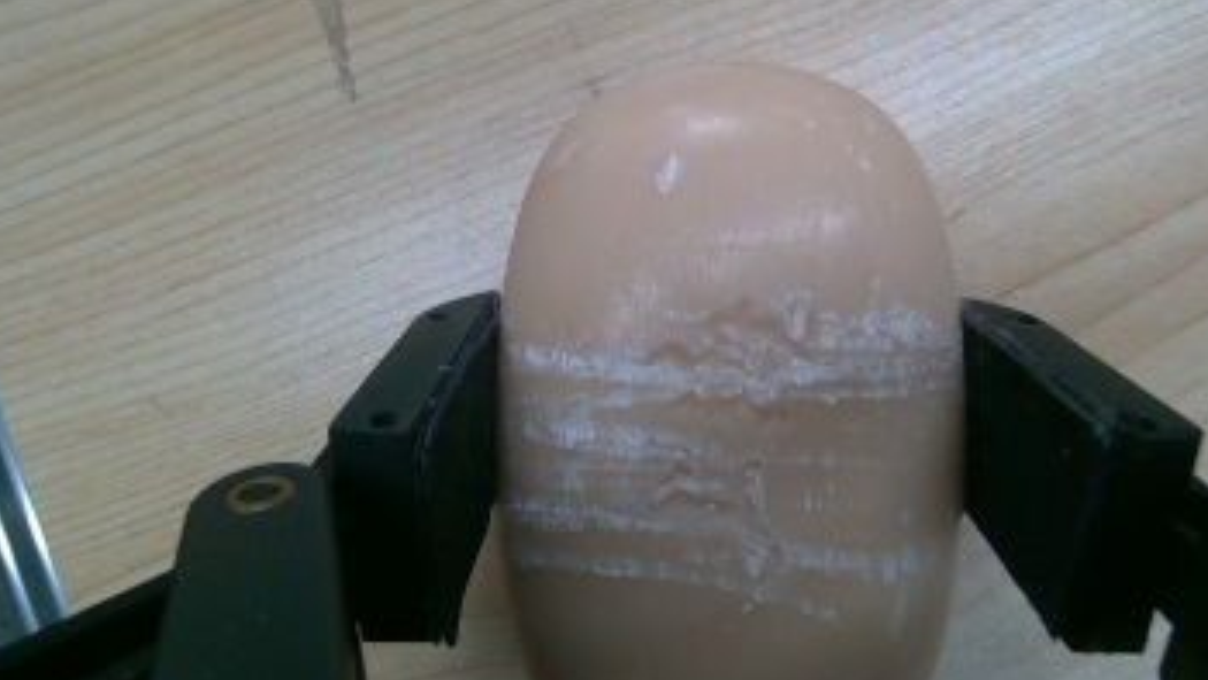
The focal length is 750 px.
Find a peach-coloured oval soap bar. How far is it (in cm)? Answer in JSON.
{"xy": [729, 498], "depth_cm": 7.4}
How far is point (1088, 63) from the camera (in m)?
0.11
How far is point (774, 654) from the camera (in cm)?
7.4
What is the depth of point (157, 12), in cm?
11.9
